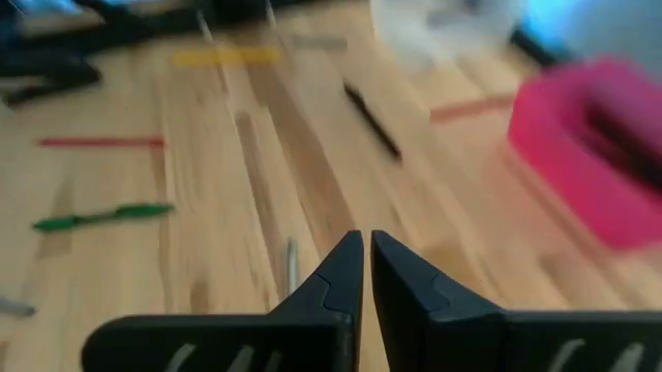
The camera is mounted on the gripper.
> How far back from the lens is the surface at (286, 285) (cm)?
29.2 centimeters
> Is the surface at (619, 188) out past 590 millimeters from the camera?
no
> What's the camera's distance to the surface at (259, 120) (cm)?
41.3 centimeters
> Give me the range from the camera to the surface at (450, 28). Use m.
0.510 meters
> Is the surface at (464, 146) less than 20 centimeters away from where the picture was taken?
no
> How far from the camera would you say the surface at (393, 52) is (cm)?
48.0 centimeters
